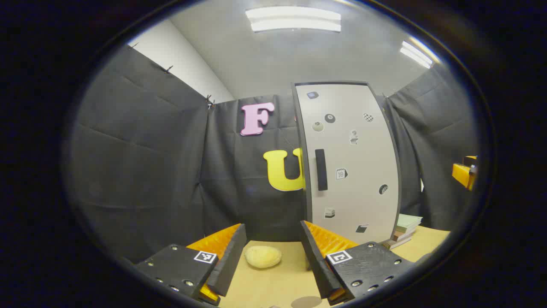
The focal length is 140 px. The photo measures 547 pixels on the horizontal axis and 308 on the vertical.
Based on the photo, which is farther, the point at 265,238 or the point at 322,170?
the point at 265,238

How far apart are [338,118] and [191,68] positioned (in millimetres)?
1987

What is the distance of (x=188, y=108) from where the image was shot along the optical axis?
0.931m

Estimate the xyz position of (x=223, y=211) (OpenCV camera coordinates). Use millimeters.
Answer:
(-373, 485, 904)

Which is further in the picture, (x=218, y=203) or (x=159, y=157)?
(x=218, y=203)

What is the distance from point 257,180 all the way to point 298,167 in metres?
0.306

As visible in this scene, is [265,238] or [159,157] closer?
[159,157]

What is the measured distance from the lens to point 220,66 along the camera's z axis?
71.20 inches

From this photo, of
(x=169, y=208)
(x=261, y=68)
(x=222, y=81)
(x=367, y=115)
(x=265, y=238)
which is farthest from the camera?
(x=222, y=81)

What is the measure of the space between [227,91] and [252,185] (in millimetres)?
2469

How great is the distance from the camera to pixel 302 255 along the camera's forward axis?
0.582m

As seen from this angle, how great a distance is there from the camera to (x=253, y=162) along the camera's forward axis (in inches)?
38.85

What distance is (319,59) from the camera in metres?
1.609

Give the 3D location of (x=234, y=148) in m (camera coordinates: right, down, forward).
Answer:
(-0.300, -0.060, 1.039)

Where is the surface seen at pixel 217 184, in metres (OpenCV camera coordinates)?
(-0.421, 0.248, 0.958)

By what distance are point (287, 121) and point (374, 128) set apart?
73.8 centimetres

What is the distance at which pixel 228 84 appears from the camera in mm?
2361

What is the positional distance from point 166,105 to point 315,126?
0.980 metres

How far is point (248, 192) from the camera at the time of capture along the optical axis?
927mm

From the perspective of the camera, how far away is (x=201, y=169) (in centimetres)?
101.6

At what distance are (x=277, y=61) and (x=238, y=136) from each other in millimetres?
1792

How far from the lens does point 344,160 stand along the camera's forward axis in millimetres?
433

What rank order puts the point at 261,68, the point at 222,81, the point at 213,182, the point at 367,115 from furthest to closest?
the point at 222,81, the point at 261,68, the point at 213,182, the point at 367,115
